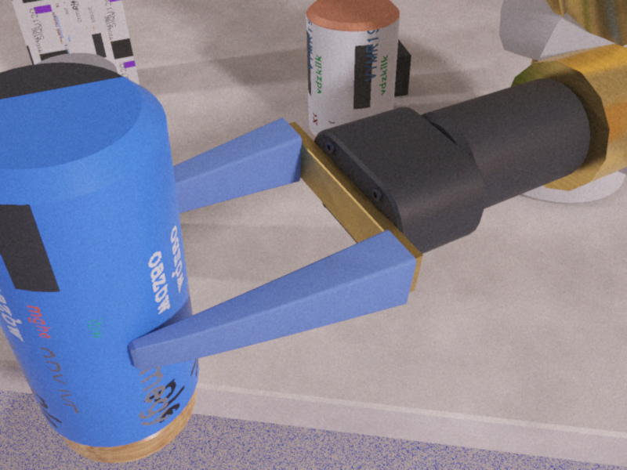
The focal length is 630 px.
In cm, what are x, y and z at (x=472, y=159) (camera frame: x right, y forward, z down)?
(6.5, 25.7, -3.1)

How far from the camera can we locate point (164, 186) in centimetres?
17.9

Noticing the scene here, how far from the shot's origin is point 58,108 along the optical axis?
170mm

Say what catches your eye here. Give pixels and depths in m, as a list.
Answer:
- can (350, 60): 0.484 m

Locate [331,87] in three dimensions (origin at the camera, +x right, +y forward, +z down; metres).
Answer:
(0.015, 0.503, -0.118)

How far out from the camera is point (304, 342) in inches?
14.76

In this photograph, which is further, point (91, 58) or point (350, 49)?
point (350, 49)

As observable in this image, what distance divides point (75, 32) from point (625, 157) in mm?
488

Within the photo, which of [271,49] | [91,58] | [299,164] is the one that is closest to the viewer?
[299,164]

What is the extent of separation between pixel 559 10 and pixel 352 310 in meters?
0.288

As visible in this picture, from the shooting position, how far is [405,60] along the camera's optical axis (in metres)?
0.588

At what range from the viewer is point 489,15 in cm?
76.8

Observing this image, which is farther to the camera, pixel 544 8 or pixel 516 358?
pixel 544 8

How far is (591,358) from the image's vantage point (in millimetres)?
362

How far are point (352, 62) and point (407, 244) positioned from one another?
0.951 feet

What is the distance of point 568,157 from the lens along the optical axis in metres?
0.284

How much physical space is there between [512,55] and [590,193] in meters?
0.269

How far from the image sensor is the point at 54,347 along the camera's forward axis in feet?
0.624
